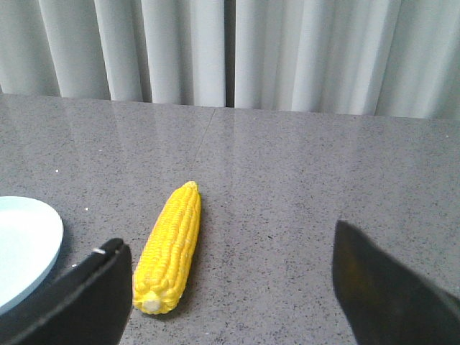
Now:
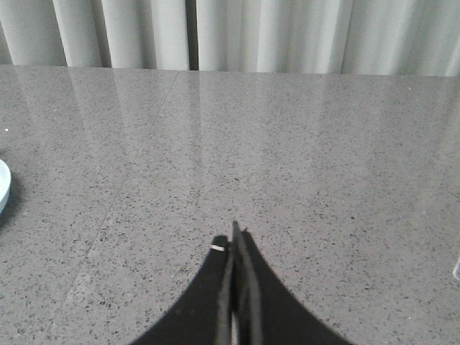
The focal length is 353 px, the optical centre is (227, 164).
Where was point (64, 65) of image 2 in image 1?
[108, 98]
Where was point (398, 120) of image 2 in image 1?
[434, 174]
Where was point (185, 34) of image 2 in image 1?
[222, 73]
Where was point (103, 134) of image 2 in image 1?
[145, 179]
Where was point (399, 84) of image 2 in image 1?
[436, 130]
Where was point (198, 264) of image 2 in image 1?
[232, 334]
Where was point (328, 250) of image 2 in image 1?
hidden
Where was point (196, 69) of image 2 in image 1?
[232, 106]
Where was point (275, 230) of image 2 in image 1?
[307, 299]
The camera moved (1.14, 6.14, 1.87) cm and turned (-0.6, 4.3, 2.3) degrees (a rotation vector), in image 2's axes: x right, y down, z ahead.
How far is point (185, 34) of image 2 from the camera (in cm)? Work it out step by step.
Match in image 1: (222, 73)
Lens distortion: small
Corrected for the turn = (222, 73) rotated by (0.6, -4.3, -2.3) degrees = (192, 69)
Disparity in y = 69 - 34 = 35 px
Pixels from centre = 69 - 164 = -95 px
Depth = (focal length × move down - pixels from centre × move ahead) / disparity = (353 × 6.14 - (-95) × 1.87) / 35 = (2167.42 - (-177.65)) / 35 = 2345.07 / 35 = 67.0 cm
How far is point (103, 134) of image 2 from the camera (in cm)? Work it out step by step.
Match in image 1: (145, 179)
Lens distortion: small
Corrected for the turn = (145, 179) rotated by (0.6, -4.3, -2.3) degrees = (117, 179)
Disparity in y = 179 - 134 = 45 px
Pixels from centre = 179 - 164 = 15 px
Depth = (focal length × move down - pixels from centre × move ahead) / disparity = (353 × 6.14 - 15 × 1.87) / 45 = (2167.42 - 28.05) / 45 = 2139.37 / 45 = 47.5 cm
